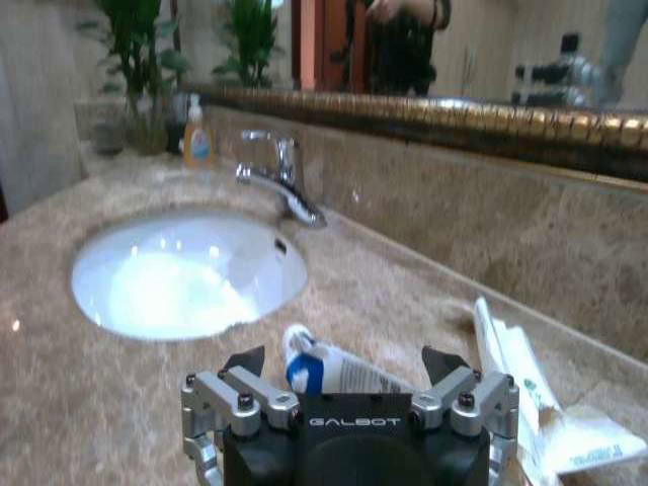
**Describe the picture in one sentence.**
A robot gripper is held over a brown stone bathroom counter with a white sink, a chrome faucet, a soap bottle, a white and blue tube and some crumpled white packaging, below a framed mirror.

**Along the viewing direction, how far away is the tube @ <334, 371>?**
Roughly 10.1 inches from the viewpoint.

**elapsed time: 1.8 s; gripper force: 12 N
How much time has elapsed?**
1.8 s

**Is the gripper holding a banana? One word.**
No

